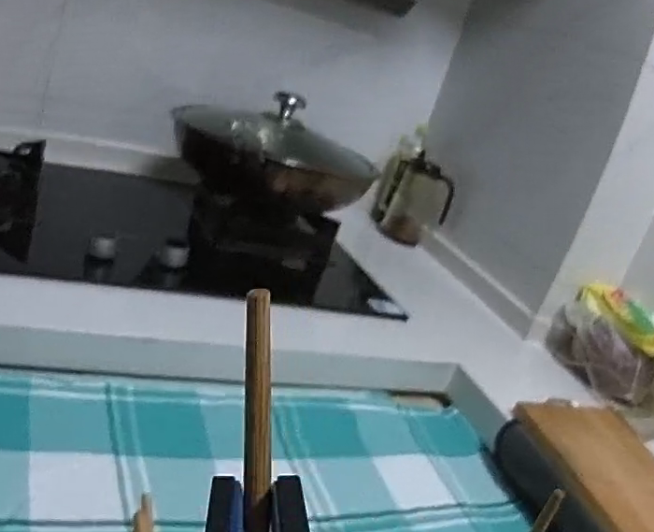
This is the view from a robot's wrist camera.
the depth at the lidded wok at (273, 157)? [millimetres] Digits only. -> 719
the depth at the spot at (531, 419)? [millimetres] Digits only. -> 636
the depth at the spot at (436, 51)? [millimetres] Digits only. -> 1195
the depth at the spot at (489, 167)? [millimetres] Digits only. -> 1081
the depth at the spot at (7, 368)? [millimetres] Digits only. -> 497
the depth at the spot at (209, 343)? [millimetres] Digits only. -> 584
